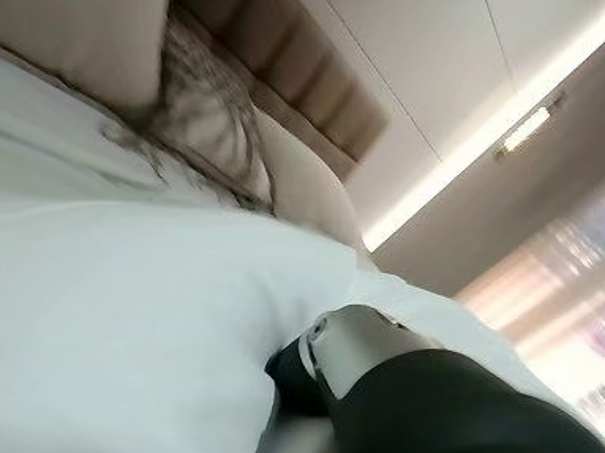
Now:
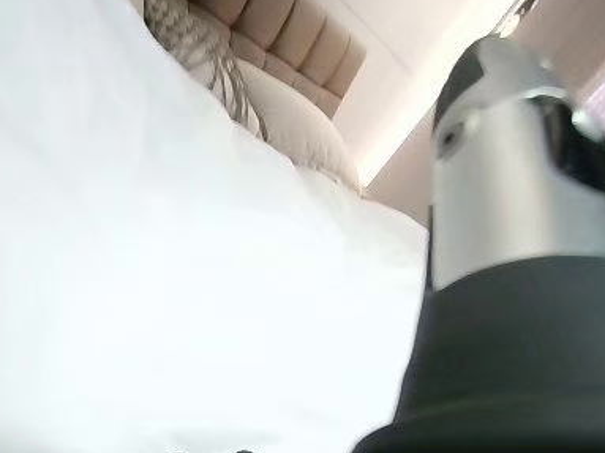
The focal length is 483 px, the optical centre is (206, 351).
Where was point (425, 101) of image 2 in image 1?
[441, 178]
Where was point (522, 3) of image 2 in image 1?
[554, 99]
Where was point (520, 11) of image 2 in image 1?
[551, 106]
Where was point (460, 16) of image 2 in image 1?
[487, 100]
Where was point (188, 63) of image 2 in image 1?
[201, 112]
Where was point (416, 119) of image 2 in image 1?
[431, 194]
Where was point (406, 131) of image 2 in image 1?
[420, 204]
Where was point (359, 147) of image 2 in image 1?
[367, 211]
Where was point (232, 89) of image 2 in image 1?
[246, 143]
